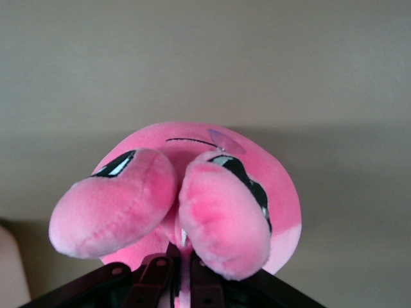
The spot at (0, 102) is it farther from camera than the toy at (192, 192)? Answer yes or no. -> yes
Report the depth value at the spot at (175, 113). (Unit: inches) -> 11.5 in
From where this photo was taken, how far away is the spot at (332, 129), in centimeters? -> 28.5 cm
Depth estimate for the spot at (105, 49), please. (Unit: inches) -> 11.0 in
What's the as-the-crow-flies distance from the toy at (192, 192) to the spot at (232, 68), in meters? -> 0.208 m
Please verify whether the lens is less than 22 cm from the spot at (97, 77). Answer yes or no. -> no
